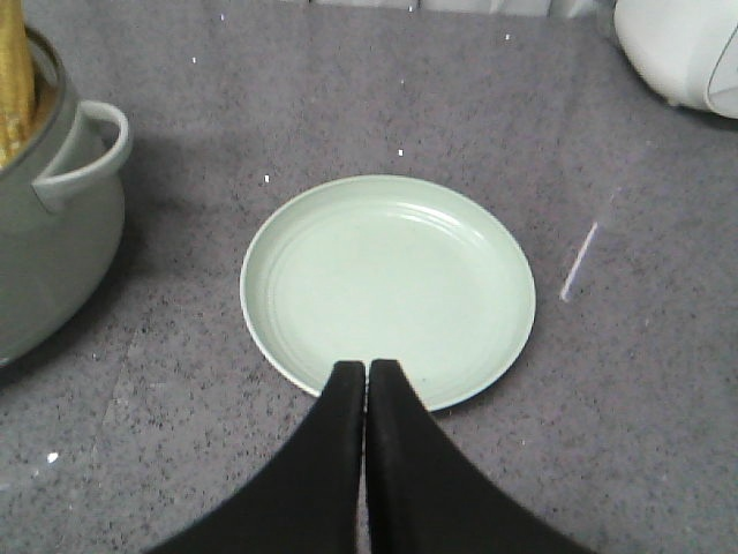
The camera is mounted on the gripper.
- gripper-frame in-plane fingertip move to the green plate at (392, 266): 1.9 centimeters right; 8.1 centimeters down
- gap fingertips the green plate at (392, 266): 29.3 centimeters
